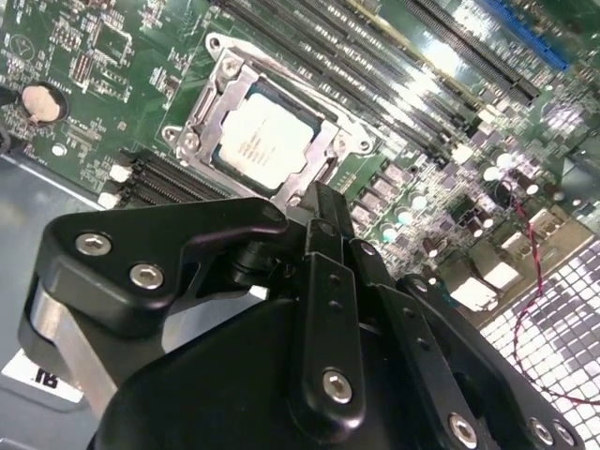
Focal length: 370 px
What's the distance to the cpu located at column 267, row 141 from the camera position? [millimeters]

The cpu located at column 267, row 141 sits about 203 mm away.

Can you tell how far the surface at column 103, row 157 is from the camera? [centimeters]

I'd say 22.2 cm.

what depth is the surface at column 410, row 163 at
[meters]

Looks like 0.214 m.

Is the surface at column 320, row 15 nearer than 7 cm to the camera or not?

no

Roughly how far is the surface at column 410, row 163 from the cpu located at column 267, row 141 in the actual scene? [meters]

~0.083 m

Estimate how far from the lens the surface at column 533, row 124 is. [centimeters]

About 19.9 cm from the camera.

